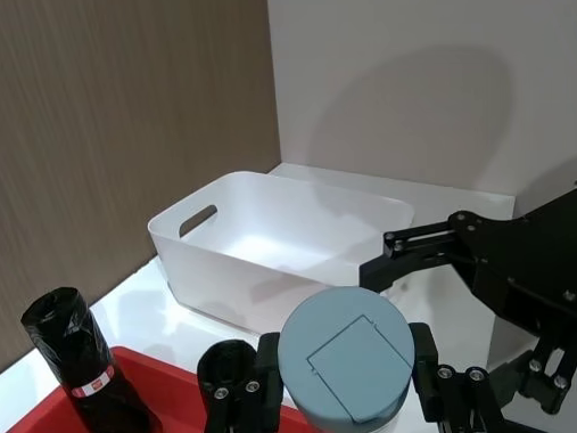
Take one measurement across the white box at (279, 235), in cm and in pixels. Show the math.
Actual span ~ 27.4 cm
Opposite edges: (175, 297), (355, 191)
Span in the image = sqrt((355 - 175)**2 + (297 - 191)**2) = 209 px
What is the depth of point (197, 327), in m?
0.555
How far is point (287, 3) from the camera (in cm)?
80.0
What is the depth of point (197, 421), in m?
0.415
